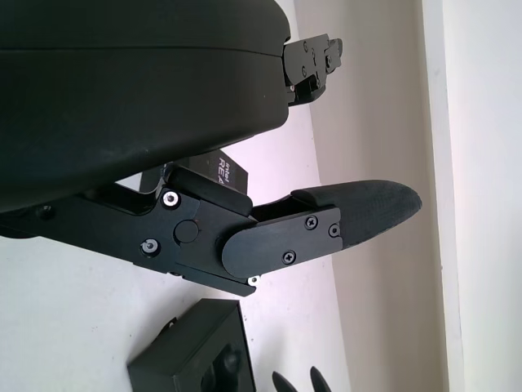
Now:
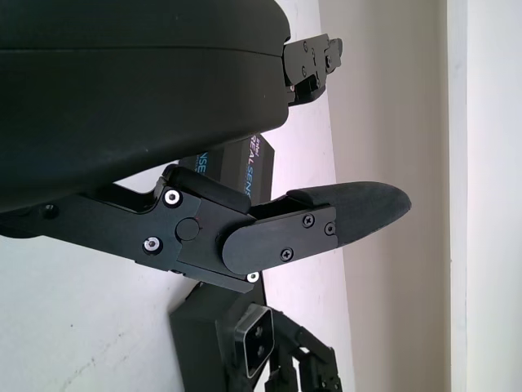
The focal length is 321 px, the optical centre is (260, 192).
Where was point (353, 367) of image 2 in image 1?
[349, 381]
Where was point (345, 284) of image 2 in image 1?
[336, 297]
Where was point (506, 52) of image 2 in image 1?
[484, 57]
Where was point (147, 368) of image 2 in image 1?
out of view
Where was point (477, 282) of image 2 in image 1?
[469, 289]
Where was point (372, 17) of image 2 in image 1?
[348, 25]
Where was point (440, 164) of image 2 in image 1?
[425, 171]
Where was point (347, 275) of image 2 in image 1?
[338, 287]
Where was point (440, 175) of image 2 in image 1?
[426, 182]
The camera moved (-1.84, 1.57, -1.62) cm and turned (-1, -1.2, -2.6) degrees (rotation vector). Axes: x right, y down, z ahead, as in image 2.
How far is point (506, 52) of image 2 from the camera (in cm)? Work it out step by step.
In image 1: (484, 57)
Lens distortion: small
With the camera's turn undone = (484, 57) rotated by (1, 1.2, 2.6) degrees = (502, 59)
Parallax in y = 59 - 52 = 7 px, too small to triangulate
Depth by eye ≈ 45.4 cm
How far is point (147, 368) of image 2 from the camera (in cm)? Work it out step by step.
In image 1: out of view, so can't triangulate
Depth by eye ≈ 18.7 cm
